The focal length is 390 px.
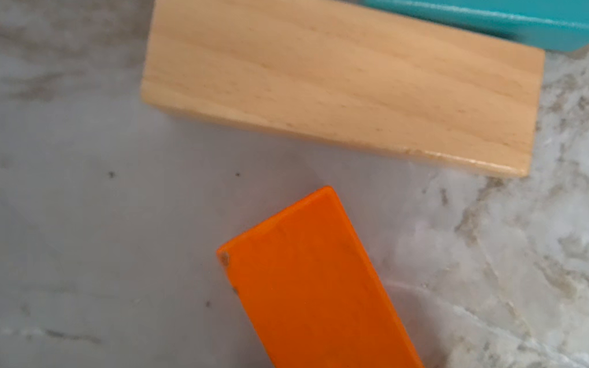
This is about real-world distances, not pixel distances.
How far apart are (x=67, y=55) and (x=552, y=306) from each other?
135mm

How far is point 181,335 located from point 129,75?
0.06 m

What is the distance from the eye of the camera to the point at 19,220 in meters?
0.10

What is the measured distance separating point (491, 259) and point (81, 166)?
0.10 meters

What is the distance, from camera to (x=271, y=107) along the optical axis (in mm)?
85

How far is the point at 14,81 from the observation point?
100 mm

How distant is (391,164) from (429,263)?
0.03 metres

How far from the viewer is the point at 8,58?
3.94 inches

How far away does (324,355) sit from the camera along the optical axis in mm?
79

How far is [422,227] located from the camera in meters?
0.10

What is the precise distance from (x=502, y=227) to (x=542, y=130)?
0.090ft

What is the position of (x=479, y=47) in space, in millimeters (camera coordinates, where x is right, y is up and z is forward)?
(43, 30, 84)

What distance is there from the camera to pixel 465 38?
85 mm

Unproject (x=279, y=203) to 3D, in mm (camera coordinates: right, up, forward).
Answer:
(-3, -4, 98)

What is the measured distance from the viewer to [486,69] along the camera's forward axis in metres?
0.08

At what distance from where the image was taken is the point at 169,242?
3.88 inches

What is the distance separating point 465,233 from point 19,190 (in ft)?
0.35

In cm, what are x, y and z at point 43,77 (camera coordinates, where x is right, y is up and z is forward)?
(-5.7, 2.3, 10.0)
